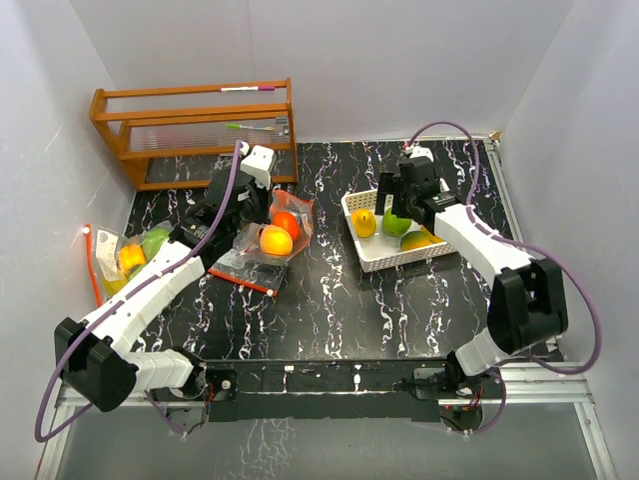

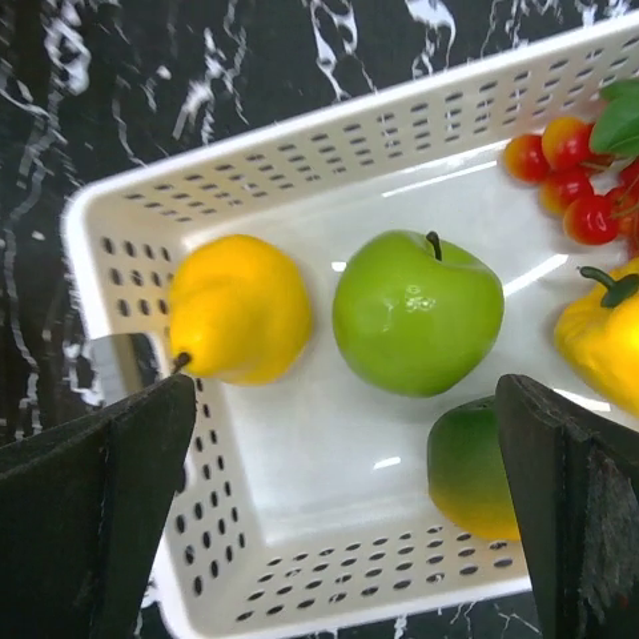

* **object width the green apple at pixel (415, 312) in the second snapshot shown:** 0.073 m
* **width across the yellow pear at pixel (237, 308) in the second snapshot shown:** 0.069 m
